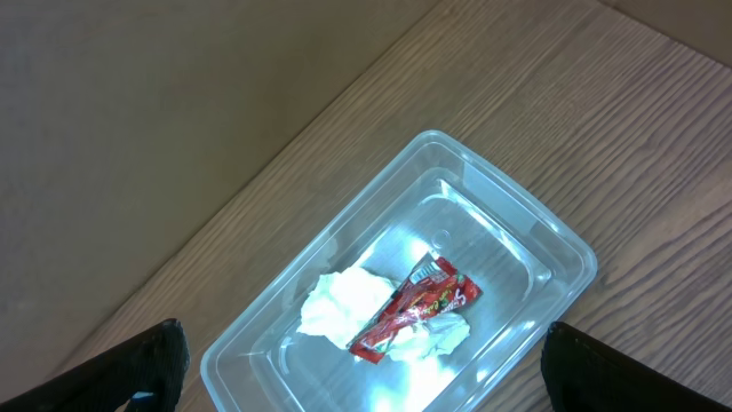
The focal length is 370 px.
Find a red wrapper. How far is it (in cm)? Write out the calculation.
Location: (436, 291)
Edge pixels: (368, 359), (456, 271)
Size in pixels = sqrt((456 - 368)**2 + (359 - 271)**2) = 124 px
Physical size ~ 12.2 cm
Distance = focal length * physical size / size in pixels = 370 * 12.2 / 124 = 36.4 cm
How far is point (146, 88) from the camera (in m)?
0.325
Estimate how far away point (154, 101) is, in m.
0.338
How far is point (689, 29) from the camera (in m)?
0.397
